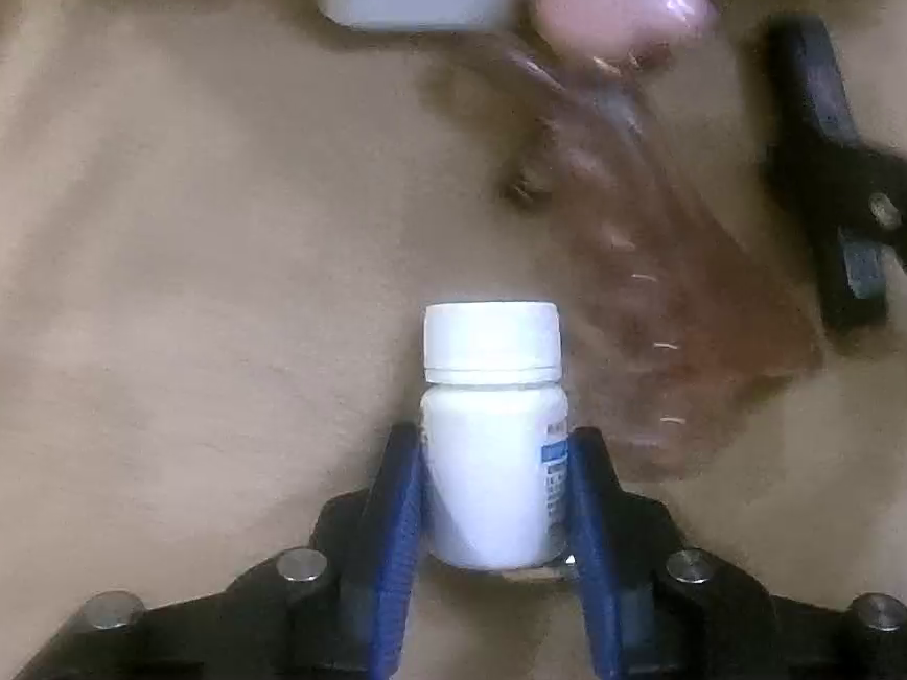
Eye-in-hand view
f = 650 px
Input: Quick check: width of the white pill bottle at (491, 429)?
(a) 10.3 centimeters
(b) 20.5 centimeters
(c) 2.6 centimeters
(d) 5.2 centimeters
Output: c
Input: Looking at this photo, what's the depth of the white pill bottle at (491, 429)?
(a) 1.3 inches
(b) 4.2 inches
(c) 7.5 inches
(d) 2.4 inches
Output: b
